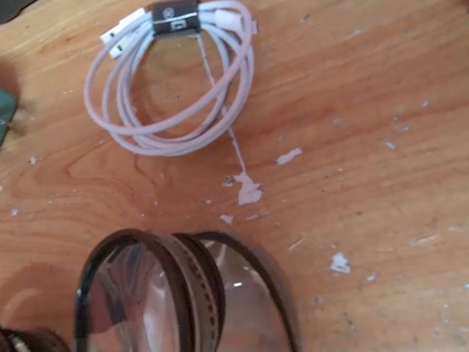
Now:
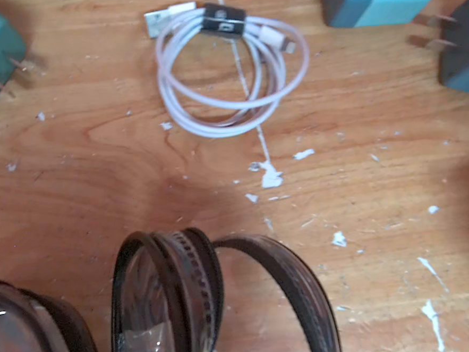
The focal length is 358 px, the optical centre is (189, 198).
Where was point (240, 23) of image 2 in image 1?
[192, 15]
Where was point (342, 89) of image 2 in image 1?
[338, 58]
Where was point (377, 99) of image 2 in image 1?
[392, 60]
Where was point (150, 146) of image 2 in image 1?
[121, 174]
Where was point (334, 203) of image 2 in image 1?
[331, 216]
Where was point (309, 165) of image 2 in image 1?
[295, 170]
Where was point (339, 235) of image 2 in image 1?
[339, 257]
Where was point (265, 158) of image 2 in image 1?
[241, 169]
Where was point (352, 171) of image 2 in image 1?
[356, 169]
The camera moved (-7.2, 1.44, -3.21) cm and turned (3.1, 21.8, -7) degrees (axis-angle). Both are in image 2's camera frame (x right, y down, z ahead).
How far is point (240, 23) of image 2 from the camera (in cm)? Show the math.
In image 1: (192, 15)
Lens distortion: small, but non-square pixels can throw off triangulation
Depth ≈ 17.8 cm
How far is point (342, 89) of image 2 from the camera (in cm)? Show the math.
In image 1: (338, 58)
Lens distortion: small, but non-square pixels can throw off triangulation
Depth ≈ 18.6 cm
